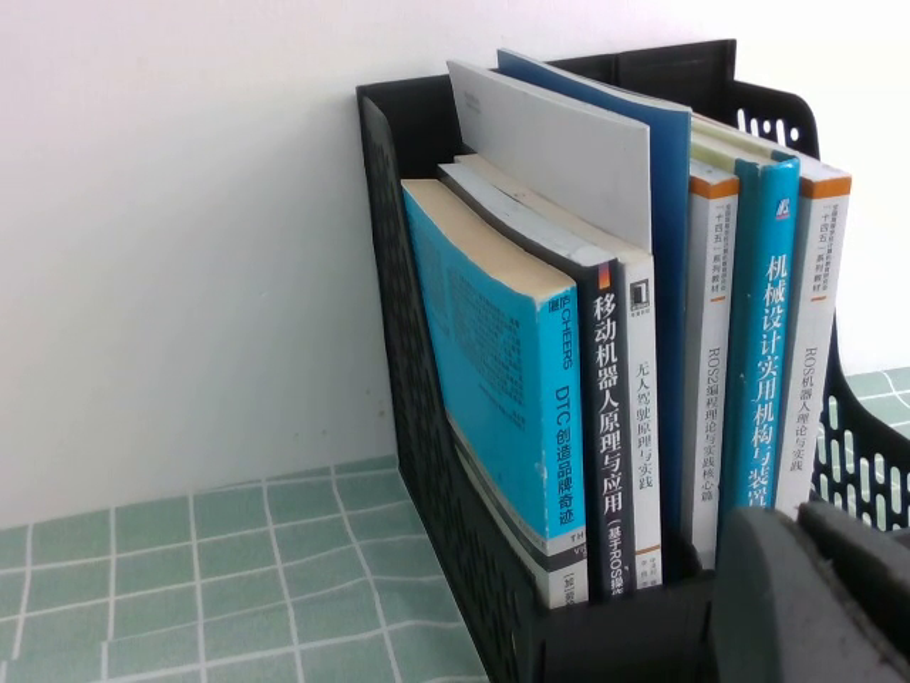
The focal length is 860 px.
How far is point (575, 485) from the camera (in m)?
0.37
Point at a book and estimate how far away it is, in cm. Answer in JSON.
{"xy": [501, 306], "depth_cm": 34.7}
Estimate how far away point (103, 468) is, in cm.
62.2
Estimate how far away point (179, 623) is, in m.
0.53
